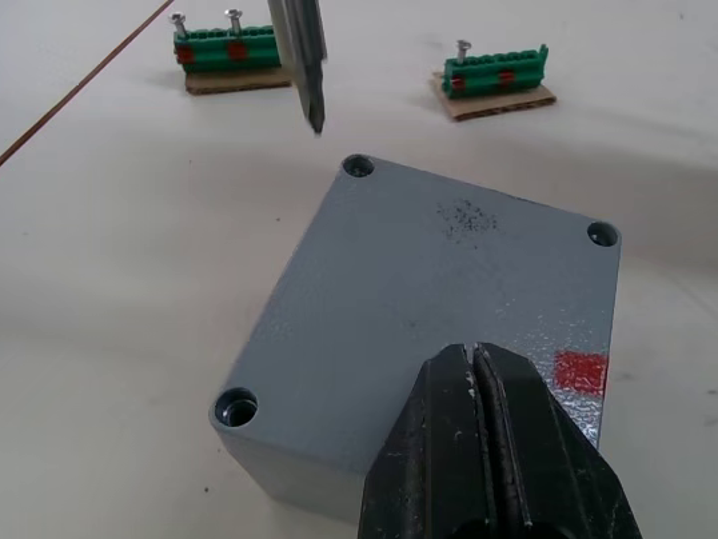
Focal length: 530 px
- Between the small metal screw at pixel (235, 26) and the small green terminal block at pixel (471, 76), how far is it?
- around 10 centimeters
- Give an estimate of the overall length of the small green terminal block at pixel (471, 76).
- around 5 centimeters
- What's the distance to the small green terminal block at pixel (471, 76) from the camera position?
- around 22 centimeters
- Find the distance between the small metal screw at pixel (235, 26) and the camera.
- around 21 centimeters
